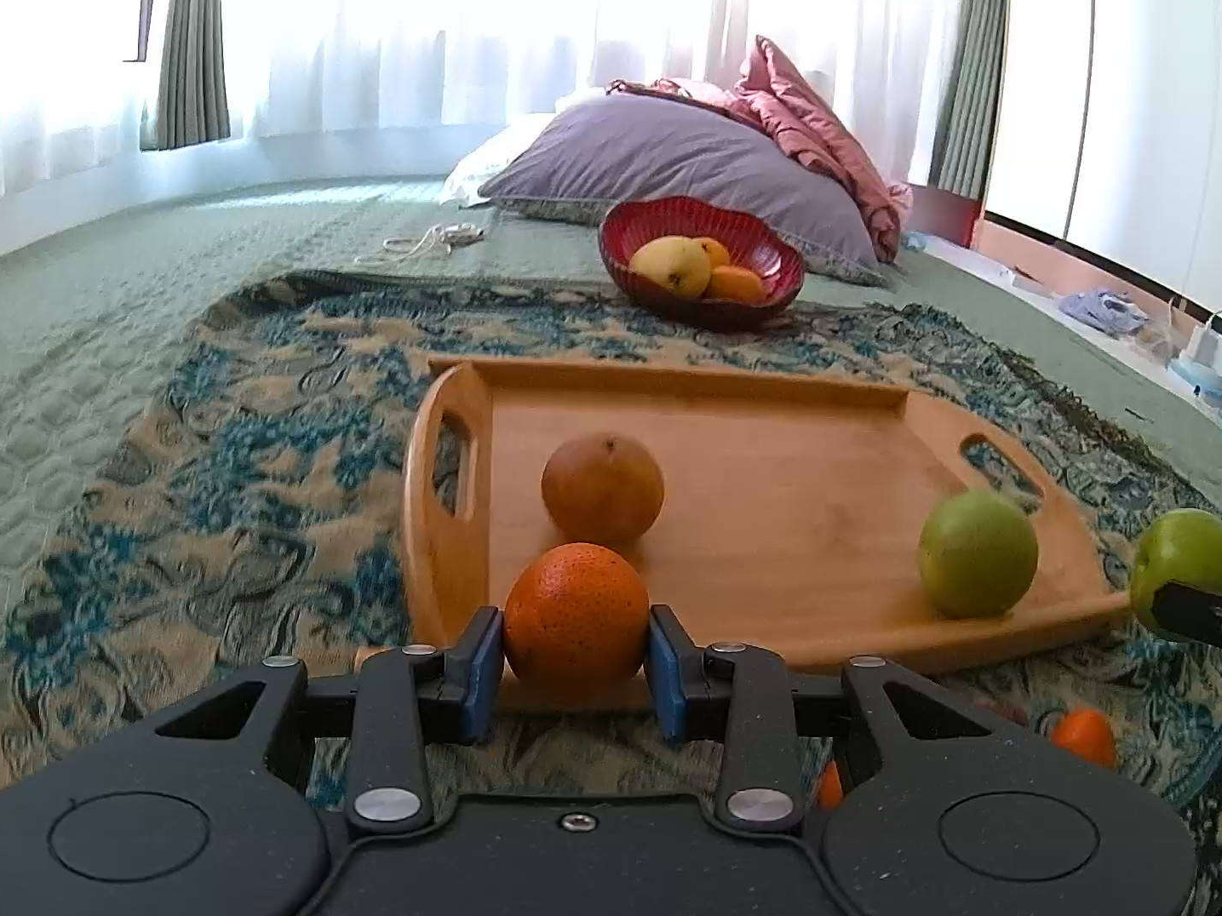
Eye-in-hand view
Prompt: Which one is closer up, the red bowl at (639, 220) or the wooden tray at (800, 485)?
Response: the wooden tray

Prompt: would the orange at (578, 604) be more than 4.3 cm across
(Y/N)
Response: N

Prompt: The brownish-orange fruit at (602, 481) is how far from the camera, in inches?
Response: 10.1 in

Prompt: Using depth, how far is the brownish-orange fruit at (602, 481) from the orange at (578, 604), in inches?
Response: 5.0 in

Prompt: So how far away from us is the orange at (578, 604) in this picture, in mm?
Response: 131 mm

